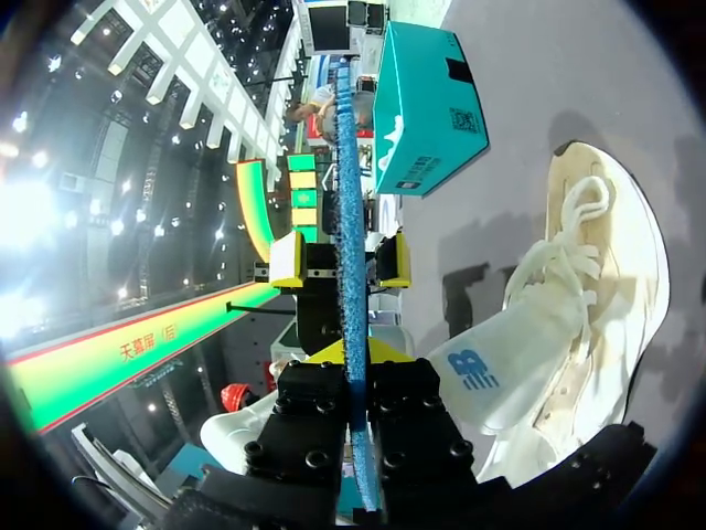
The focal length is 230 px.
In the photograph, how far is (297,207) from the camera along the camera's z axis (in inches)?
299.09

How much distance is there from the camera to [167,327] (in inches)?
149.65

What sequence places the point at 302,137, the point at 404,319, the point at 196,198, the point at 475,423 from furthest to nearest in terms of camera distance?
the point at 302,137
the point at 196,198
the point at 404,319
the point at 475,423

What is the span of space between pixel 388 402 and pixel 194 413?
24.499 feet

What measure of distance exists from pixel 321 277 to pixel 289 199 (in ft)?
26.206

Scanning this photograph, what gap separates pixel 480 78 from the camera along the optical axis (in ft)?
0.862

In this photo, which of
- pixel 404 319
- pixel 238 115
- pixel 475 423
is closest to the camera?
pixel 475 423

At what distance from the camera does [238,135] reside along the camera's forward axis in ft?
21.001

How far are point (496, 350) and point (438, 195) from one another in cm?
49.3

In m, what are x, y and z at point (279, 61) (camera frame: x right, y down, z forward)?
(-2.987, -7.617, 6.497)

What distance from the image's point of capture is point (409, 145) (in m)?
0.329

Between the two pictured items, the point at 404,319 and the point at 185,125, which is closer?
the point at 404,319

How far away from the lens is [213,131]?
5.449 metres

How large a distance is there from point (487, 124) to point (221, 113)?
25.458 feet

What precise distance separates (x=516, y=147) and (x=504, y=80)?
4.22 inches

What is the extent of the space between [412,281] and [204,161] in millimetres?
7156

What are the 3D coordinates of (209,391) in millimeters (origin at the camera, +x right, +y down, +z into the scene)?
(-4301, 4010, 4998)

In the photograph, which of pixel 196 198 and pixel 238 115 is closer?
pixel 196 198

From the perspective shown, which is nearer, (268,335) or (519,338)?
(519,338)

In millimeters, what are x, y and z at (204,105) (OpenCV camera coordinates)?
(-4488, -4440, 4808)

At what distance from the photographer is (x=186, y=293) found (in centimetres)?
498.7

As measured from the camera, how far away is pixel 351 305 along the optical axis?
0.263 feet

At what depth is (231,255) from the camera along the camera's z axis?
6941 millimetres
